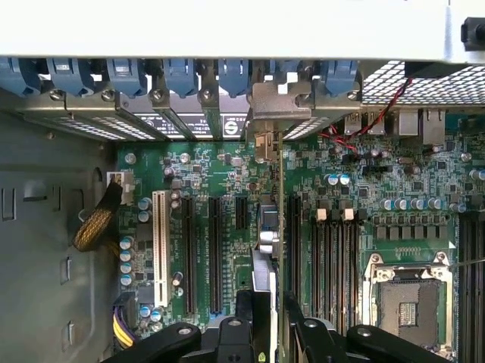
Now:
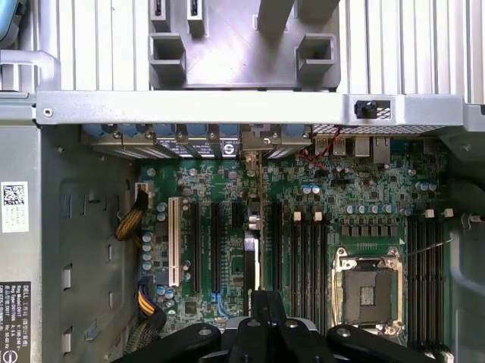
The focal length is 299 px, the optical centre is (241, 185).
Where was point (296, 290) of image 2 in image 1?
[319, 309]
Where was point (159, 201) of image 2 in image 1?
[141, 196]
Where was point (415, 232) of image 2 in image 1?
[469, 233]
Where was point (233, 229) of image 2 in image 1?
[237, 231]
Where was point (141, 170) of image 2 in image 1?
[117, 156]
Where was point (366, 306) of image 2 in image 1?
[406, 327]
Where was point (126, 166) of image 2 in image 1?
[95, 150]
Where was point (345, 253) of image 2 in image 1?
[380, 261]
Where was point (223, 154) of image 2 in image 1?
[224, 134]
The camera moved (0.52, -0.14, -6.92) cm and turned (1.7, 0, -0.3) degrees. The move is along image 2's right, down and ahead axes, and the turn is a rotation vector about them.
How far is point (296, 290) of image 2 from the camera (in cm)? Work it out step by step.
In image 1: (319, 309)
Lens distortion: small
Corrected for the turn = (319, 309) rotated by (-1.7, 0, 0.3) degrees = (319, 320)
Disparity in y = 320 − 290 = 30 px
Pixels from centre = 320 − 185 = 135 px
Depth = (focal length × move down − pixels from centre × move ahead) ÷ disparity = (299 × (-0.14) − 135 × (-6.92)) ÷ 30 = (-41.86 − (-934.2)) ÷ 30 = 892.34 ÷ 30 = 29.7 cm
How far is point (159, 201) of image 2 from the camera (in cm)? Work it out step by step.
In image 1: (141, 196)
Lens distortion: small
Corrected for the turn = (141, 196) rotated by (-1.7, 0, 0.3) degrees = (141, 204)
Disparity in x = 141 − 159 = -18 px
Pixels from centre = 141 − 241 = -100 px
Depth = (focal length × move right − pixels from centre × move ahead) ÷ disparity = (299 × 0.52 − (-100) × (-6.92)) ÷ (-18) = (155.48 − 692) ÷ (-18) = -536.52 ÷ (-18) = 29.8 cm
